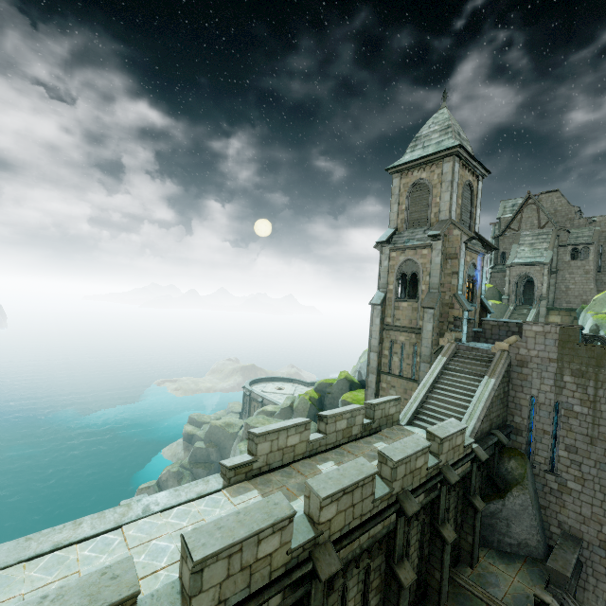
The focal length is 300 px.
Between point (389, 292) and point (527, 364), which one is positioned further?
point (389, 292)

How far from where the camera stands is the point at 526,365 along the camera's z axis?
52.3ft

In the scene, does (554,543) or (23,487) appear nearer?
(554,543)

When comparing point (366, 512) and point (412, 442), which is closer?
point (366, 512)

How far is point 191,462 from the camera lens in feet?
139

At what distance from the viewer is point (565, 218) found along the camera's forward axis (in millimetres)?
46781

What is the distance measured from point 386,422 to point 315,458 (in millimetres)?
4877

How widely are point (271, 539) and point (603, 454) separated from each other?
1614 centimetres

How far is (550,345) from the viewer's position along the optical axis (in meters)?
15.3

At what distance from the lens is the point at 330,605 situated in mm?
7781

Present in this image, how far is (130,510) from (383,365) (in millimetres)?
18784

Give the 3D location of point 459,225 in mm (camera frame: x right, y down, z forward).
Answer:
(10441, -5142, 20188)

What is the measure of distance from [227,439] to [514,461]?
37767 millimetres

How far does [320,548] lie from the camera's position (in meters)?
6.98

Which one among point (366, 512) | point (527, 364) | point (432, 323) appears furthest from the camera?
point (432, 323)

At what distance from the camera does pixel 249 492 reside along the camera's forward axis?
900 cm

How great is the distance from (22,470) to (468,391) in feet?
234

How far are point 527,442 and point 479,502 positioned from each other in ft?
17.3

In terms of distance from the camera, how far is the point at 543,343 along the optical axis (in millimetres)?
15469

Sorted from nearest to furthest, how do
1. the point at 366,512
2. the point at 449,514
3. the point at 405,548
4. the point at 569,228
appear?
1. the point at 366,512
2. the point at 405,548
3. the point at 449,514
4. the point at 569,228

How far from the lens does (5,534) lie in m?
43.7

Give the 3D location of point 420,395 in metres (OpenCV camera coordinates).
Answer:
(6.41, 5.02, 16.47)

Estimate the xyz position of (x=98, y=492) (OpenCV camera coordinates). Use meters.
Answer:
(-33.36, 30.90, 49.31)
